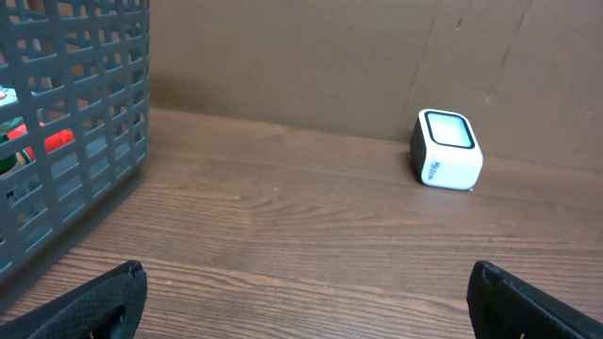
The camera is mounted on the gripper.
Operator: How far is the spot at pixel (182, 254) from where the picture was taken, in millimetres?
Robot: approx. 310 mm
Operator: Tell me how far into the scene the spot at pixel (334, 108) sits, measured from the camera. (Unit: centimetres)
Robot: approx. 61.4 cm
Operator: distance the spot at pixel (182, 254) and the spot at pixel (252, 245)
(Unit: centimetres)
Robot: approx. 7.1 cm
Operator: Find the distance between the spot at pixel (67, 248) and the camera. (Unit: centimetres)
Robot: approx. 29.8 cm
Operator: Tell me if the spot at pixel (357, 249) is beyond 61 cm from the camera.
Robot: no
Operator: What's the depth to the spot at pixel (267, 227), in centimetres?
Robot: approx. 36.1 cm
